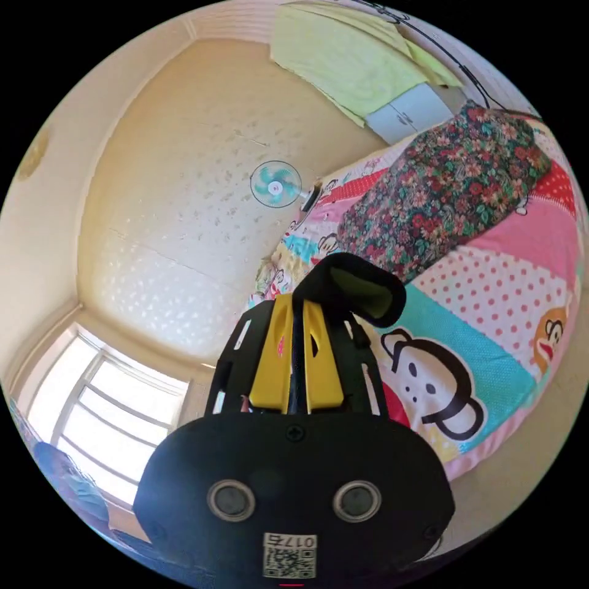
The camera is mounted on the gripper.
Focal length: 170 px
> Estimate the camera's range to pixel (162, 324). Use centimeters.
approximately 158.4 centimeters
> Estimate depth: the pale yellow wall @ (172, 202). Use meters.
approximately 1.075 meters
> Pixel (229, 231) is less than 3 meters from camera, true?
yep
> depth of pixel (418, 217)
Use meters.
approximately 0.245 meters
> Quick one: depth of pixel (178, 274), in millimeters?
approximately 1376 millimeters
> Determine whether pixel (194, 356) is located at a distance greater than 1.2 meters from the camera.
yep
